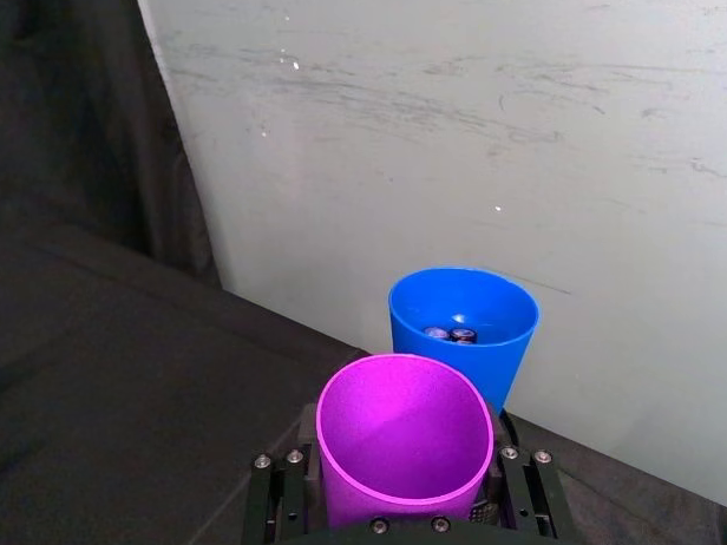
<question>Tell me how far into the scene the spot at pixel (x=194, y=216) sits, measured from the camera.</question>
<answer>854 millimeters.</answer>
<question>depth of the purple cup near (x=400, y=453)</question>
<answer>169 millimeters.</answer>
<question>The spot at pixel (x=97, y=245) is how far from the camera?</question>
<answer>602 millimeters.</answer>
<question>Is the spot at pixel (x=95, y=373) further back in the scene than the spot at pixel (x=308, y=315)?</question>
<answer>Nope.</answer>
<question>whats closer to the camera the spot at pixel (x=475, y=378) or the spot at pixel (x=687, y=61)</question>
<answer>The spot at pixel (x=475, y=378).</answer>
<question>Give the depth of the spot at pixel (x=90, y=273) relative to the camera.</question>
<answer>549 millimeters.</answer>
